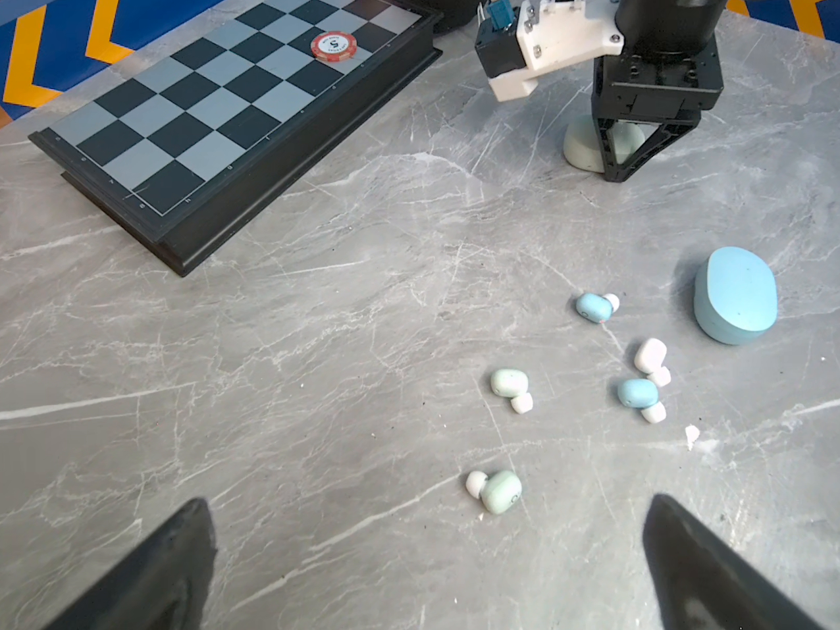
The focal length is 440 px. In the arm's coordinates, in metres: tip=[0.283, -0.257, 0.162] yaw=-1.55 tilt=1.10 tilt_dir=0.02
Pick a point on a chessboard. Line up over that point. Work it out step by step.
Chessboard: at (192, 143)
Spot straight below the gripper: (427, 575)
Gap right in the image: about -0.170 m
Gap up in the image: about 0.248 m
Image right, in the arm's axes = (cos(yaw), sin(yaw)) = (cos(-1.55), sin(-1.55)) = (0.021, -1.000)
Image up, in the arm's axes = (-sin(yaw), cos(yaw)) = (1.000, 0.021)
Move = gap right * image right + gap up * image up = -0.170 * (0.021, -1.000) + 0.248 * (1.000, 0.021) = (0.244, 0.175) m
Target = tip + move = (0.283, -0.257) + (0.244, 0.175) = (0.527, -0.082) m
Distance to move = sqrt(0.244^2 + 0.175^2) = 0.300 m
Lined up already (within 0.02 m)? 0.300 >= 0.02, so no
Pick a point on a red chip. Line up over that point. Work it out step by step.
Red chip: at (333, 45)
Spot straight below the gripper: (427, 575)
Gap right in the image: about -0.079 m
Gap up in the image: about 0.365 m
Image right, in the arm's axes = (cos(yaw), sin(yaw)) = (cos(-1.55), sin(-1.55)) = (0.021, -1.000)
Image up, in the arm's axes = (-sin(yaw), cos(yaw)) = (1.000, 0.021)
Move = gap right * image right + gap up * image up = -0.079 * (0.021, -1.000) + 0.365 * (1.000, 0.021) = (0.363, 0.087) m
Target = tip + move = (0.283, -0.257) + (0.363, 0.087) = (0.646, -0.170) m
Distance to move = sqrt(0.363^2 + 0.087^2) = 0.373 m
Lined up already (within 0.02 m)? 0.373 >= 0.02, so no
